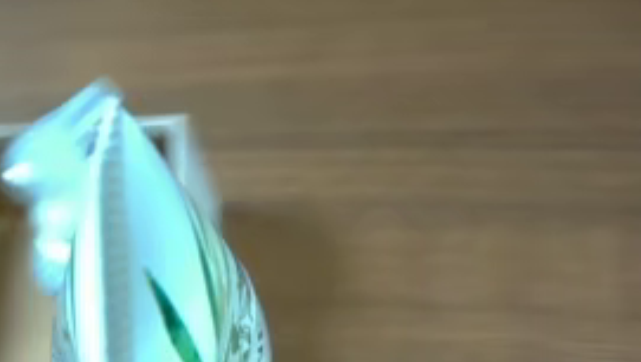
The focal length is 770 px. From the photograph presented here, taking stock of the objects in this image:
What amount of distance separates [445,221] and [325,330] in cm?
9.4

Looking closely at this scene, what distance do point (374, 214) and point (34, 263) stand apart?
21.1 cm

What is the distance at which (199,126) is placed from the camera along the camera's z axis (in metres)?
0.496

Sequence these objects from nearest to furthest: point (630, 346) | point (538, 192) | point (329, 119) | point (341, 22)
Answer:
point (630, 346) → point (538, 192) → point (329, 119) → point (341, 22)

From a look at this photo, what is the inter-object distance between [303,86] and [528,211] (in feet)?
0.511

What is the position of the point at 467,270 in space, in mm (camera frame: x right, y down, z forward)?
(78, 50, 444)

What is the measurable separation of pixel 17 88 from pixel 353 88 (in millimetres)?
234

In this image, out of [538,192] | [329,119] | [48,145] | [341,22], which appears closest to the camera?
[48,145]

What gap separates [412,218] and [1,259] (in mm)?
255

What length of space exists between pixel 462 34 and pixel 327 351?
0.222m

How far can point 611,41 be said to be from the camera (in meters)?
0.504

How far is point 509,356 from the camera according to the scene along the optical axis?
42.2 cm

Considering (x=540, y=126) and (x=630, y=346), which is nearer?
(x=630, y=346)

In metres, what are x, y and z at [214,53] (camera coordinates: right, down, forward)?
(-0.073, -0.087, 0.521)

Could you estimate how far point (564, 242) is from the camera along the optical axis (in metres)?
0.449

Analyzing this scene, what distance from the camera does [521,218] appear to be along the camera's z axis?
45.6cm

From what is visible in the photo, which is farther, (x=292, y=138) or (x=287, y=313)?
(x=292, y=138)

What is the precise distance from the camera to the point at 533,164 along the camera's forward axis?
0.470m

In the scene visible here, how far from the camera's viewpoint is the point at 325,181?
1.553 ft

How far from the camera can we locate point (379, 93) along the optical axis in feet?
1.634

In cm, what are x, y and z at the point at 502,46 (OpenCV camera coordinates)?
(11.0, -8.3, 50.8)

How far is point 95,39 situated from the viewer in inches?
21.04

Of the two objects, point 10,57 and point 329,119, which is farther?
point 10,57
